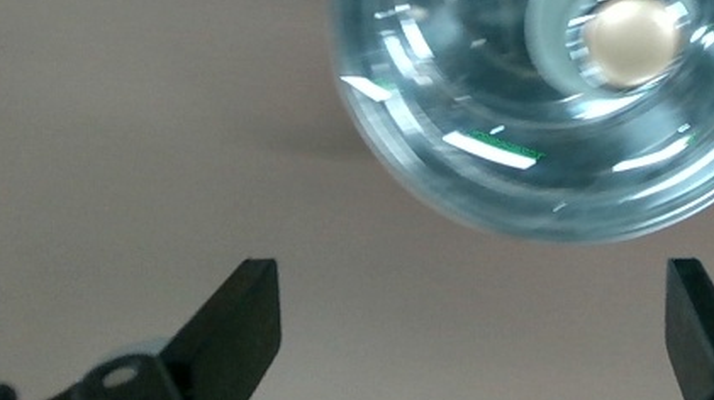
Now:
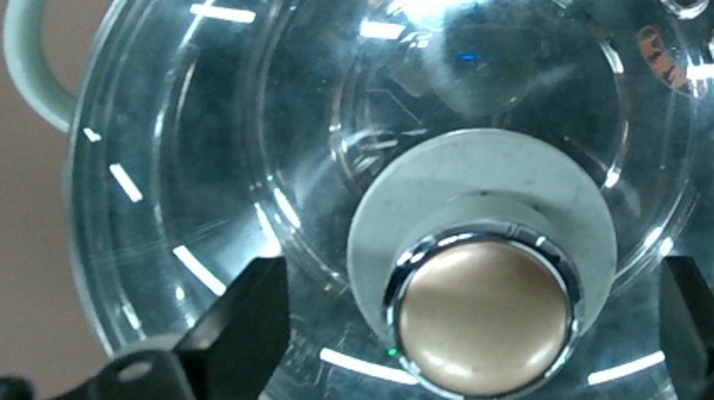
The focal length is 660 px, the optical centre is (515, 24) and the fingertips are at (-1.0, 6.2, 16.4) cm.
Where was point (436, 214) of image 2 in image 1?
out of view
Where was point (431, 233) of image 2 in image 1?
[589, 1]
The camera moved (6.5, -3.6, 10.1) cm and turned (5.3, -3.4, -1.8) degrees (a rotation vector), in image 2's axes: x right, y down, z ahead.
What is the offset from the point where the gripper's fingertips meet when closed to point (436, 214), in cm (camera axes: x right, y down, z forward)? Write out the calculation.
Same point in image 1: out of view, so can't triangulate
Depth by eye ≈ 15.7 cm
Right of the camera = (x - centre x) · depth / focal length = (436 - 515) · 15.7 / 660 = -1.9 cm
Down from the camera = (y - centre y) · depth / focal length = (214 - 24) · 15.7 / 660 = 4.5 cm
From the fingertips = (right, down, depth) - fingertips = (-1.9, 4.5, 15.7) - (-1.0, 6.2, 16.4) = (-0.9, -1.7, -0.7) cm
If I closed now, would that point be between the fingertips? maybe
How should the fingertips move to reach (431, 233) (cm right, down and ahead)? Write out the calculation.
Same point in image 1: (589, 1)
Lens distortion: small
With the camera's turn undone = (589, 1) rotated by (-5.3, 3.4, 1.8) degrees = (629, 65)
Parallax in x = 629 - 431 = 198 px
Pixels from centre = 629 - 515 = 114 px
Depth = (focal length · move right - pixels from centre · move ahead) / parallax = (660 · 6.5 - 114 · 10.1) / 198 = (4290 - 1151.4) / 198 = 3138.6 / 198 = 15.9 cm
Right of the camera = (x - centre x) · depth / focal length = (431 - 515) · 15.9 / 660 = -2.0 cm
Down from the camera = (y - centre y) · depth / focal length = (233 - 24) · 15.9 / 660 = 5.0 cm
From the fingertips = (right, down, depth) - fingertips = (-2.0, 5.0, 15.9) - (-1.0, 6.2, 16.4) = (-1.0, -1.2, -0.5) cm
If I closed now, would that point be between the fingertips? maybe
